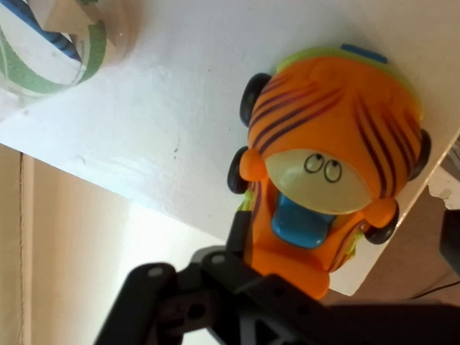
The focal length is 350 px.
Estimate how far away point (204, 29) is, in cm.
19.3
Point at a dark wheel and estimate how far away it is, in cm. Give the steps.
Location: (247, 100)
Edge pixels: (240, 119), (262, 73)
Apparent size = sqrt((262 - 240)**2 + (119 - 73)**2) = 51 px
Physical size ~ 2.6 cm
Depth = focal length * physical size / apparent size = 350 * 2.6 / 51 = 17.8 cm
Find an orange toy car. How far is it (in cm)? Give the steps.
Location: (336, 151)
Edge pixels: (248, 131), (394, 197)
Apparent size = sqrt((394 - 248)**2 + (197 - 131)**2) = 160 px
Physical size ~ 7.0 cm
Depth = focal length * physical size / apparent size = 350 * 7.0 / 160 = 15.3 cm
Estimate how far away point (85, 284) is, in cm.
63.9
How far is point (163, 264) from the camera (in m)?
0.11
